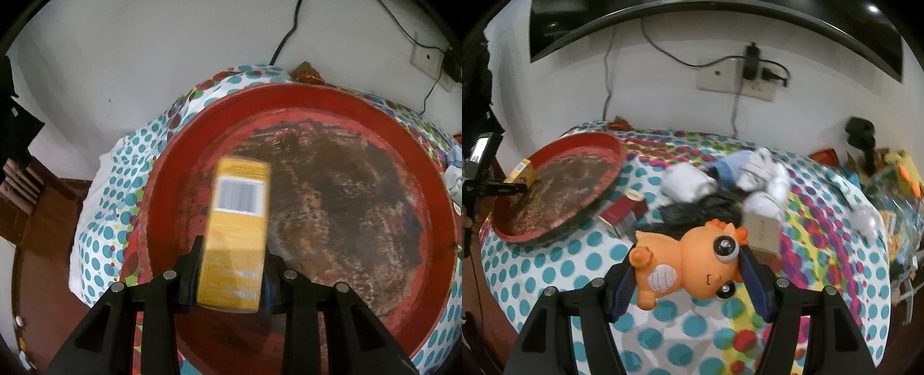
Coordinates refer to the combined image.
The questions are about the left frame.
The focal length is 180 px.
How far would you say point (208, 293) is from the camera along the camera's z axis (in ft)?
0.245

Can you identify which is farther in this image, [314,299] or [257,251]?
[257,251]

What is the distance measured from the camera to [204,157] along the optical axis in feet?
0.607

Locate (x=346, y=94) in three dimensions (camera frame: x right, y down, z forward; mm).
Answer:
(158, -138, 174)

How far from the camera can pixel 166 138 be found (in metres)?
0.292

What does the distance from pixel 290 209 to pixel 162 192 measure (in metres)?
0.109

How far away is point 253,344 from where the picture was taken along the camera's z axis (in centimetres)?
9.5

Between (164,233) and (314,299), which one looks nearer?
(314,299)

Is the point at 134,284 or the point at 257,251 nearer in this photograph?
the point at 257,251

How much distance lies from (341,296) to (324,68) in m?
0.358

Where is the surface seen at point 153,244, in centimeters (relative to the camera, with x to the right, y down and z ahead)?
(-5.4, 3.5, 11.3)

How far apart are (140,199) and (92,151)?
619mm

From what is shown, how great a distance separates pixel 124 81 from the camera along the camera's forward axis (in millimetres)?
323

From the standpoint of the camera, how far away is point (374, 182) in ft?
0.476

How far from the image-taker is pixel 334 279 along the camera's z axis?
0.112 metres

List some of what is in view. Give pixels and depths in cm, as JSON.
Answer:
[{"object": "yellow box", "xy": [236, 234], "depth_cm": 8.7}, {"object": "red tray", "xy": [347, 95], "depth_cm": 17.4}]

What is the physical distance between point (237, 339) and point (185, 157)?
0.165m

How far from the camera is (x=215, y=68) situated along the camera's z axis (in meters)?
0.288
